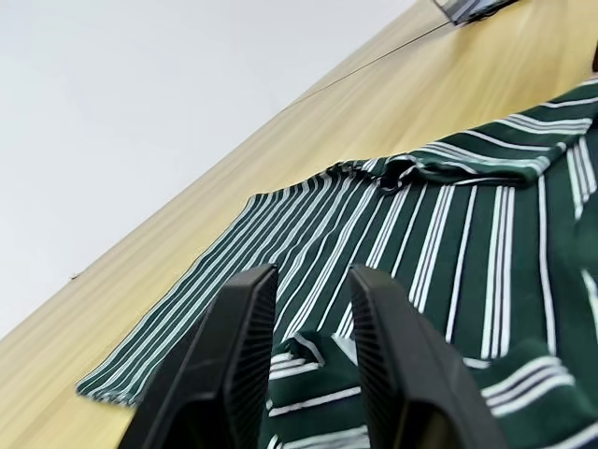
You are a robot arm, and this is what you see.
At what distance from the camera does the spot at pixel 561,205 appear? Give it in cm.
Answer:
14.8 centimetres
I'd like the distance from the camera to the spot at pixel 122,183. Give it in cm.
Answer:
61.6 centimetres
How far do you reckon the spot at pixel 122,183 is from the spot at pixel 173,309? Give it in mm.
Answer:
451 millimetres
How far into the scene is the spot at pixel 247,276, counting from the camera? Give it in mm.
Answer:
79 millimetres
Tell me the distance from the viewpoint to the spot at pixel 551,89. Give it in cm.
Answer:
23.1 centimetres
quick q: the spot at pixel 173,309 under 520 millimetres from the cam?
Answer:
yes
